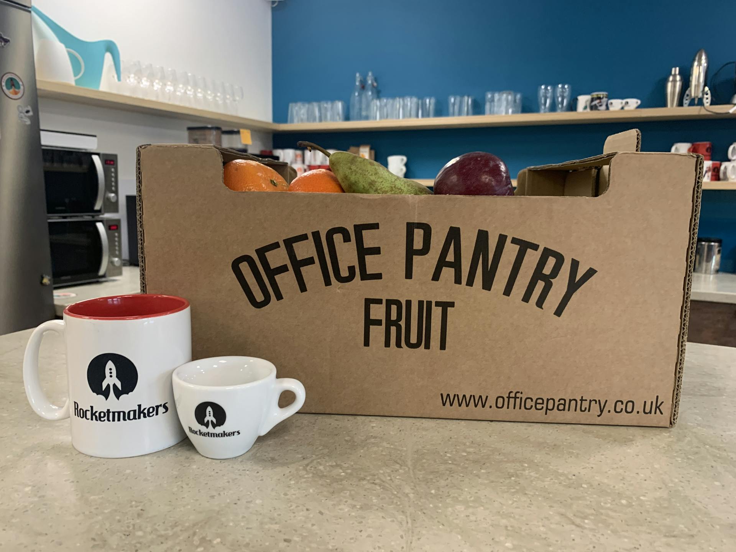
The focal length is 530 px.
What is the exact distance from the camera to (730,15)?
2594mm

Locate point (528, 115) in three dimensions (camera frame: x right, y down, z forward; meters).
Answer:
(0.83, -0.83, 2.73)

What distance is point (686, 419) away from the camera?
567 millimetres

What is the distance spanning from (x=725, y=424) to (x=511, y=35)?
289cm

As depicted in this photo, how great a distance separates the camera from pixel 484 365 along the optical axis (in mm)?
549

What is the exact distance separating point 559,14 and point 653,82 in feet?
2.02

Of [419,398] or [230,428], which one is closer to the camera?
[230,428]

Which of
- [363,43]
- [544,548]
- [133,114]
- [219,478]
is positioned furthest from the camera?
[363,43]

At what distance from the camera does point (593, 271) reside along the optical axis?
0.53 m

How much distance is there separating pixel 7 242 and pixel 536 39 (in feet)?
8.91

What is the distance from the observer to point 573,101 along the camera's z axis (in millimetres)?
2871

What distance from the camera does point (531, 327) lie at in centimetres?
54

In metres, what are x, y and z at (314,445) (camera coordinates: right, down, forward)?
(-0.05, 0.16, 0.49)

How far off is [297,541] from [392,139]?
3.15 meters

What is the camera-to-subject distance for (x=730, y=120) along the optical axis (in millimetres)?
2662

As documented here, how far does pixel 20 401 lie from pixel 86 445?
0.18 metres

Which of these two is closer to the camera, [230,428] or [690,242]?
[230,428]

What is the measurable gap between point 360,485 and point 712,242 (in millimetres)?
2712

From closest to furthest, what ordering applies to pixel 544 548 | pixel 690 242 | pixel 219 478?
pixel 544 548
pixel 219 478
pixel 690 242

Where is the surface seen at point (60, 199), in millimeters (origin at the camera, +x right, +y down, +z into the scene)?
(-1106, -274, 1900)

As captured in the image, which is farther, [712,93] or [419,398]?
[712,93]

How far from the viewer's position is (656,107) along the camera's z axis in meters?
2.74

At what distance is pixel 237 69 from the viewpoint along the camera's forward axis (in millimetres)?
3291
